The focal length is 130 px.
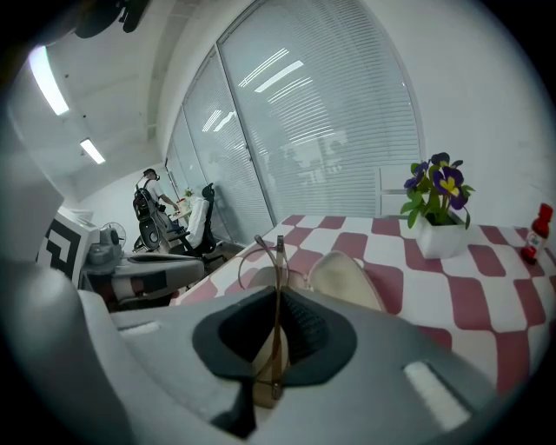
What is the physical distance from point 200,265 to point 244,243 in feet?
5.69

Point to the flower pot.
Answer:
(440,229)

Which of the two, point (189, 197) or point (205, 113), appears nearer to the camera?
point (205, 113)

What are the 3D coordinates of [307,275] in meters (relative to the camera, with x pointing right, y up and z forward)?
(0.048, -0.086, 0.207)

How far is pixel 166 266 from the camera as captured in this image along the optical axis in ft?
0.35

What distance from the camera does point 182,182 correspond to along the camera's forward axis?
242.4cm

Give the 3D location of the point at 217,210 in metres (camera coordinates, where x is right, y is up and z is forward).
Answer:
(-0.907, 0.185, 1.835)

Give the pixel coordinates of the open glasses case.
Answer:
(349, 281)

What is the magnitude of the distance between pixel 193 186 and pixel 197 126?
118.4cm

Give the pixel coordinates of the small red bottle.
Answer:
[539,229]

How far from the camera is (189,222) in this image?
4.314 ft

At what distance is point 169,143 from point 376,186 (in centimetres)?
351.6

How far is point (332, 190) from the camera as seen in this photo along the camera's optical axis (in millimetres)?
736

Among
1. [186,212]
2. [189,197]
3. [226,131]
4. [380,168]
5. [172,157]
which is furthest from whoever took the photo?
[172,157]

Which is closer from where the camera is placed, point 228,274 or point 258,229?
point 228,274

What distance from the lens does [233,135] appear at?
3.190 feet

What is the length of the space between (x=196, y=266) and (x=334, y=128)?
78.0cm

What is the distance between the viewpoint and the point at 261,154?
0.92 metres

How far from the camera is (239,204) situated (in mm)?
1409

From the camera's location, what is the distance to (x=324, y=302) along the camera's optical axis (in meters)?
0.08
